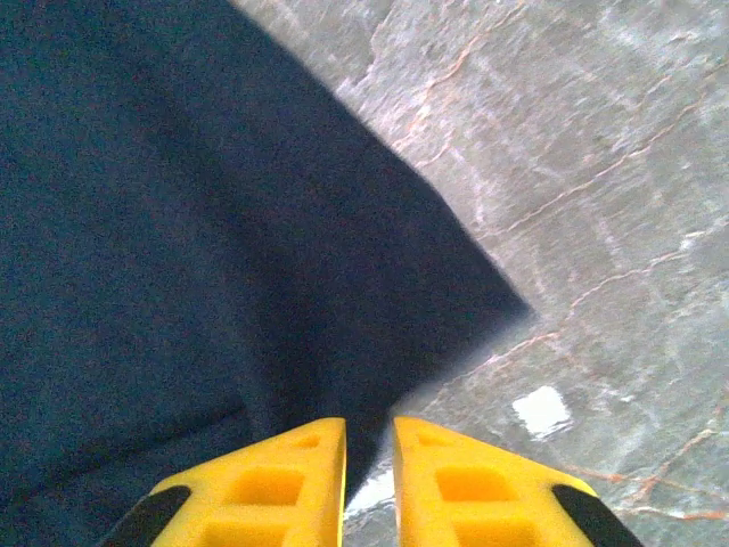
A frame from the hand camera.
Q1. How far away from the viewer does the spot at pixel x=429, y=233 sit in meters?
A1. 0.133 m.

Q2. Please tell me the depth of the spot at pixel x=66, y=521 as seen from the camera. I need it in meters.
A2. 0.133 m.

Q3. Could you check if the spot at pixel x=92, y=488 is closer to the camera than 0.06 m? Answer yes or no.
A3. No.

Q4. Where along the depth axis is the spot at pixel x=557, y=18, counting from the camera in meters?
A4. 0.129 m.

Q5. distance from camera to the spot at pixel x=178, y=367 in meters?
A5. 0.133 m.

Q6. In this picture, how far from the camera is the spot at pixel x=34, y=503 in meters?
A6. 0.135 m.

